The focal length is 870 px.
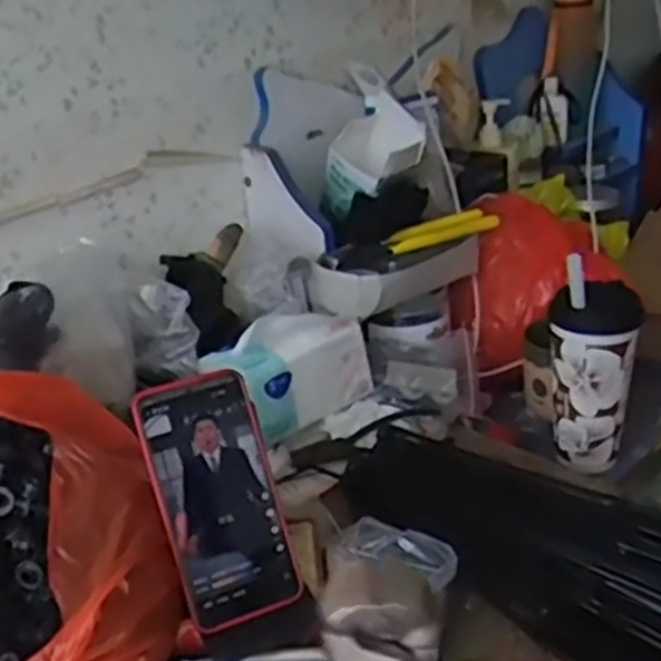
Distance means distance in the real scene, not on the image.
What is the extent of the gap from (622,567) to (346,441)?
1.008 ft

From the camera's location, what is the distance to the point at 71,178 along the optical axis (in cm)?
86.5

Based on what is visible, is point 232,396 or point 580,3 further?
point 580,3

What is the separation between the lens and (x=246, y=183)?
100.9 cm

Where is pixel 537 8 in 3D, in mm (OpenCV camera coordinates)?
(301, -467, 1266)

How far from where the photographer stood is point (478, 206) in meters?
0.988

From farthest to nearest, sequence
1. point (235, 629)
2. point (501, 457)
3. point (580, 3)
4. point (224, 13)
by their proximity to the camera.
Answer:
point (580, 3), point (224, 13), point (501, 457), point (235, 629)

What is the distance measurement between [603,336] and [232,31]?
506 mm

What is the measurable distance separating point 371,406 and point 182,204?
30.9cm

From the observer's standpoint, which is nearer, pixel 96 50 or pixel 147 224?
pixel 96 50

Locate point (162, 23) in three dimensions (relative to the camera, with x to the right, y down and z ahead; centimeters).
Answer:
(-17.0, -31.0, 89.2)

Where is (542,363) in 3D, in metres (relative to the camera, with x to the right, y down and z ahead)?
(0.224, 0.035, 0.913)

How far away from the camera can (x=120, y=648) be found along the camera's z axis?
1.686 ft

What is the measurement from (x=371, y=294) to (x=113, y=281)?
0.828 feet

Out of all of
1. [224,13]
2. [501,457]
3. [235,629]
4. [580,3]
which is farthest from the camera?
[580,3]

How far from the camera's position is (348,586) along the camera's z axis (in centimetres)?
19.0

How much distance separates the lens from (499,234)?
982mm

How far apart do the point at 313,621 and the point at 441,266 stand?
0.479 metres

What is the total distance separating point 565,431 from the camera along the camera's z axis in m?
0.866

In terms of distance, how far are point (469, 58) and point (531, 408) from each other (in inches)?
21.42

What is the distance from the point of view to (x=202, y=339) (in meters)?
0.845

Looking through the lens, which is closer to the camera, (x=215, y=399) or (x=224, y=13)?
(x=215, y=399)

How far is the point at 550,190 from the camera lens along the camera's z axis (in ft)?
3.751
